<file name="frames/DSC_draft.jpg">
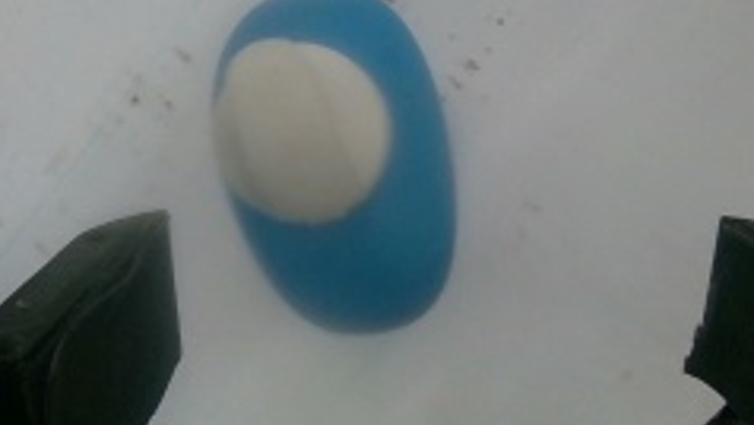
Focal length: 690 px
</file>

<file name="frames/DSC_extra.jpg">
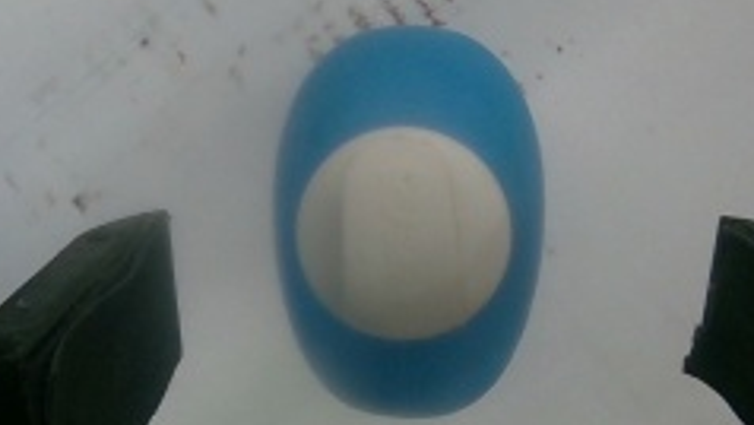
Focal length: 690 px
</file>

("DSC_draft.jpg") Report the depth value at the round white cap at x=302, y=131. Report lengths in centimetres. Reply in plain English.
Roughly 12.1 cm from the viewpoint.
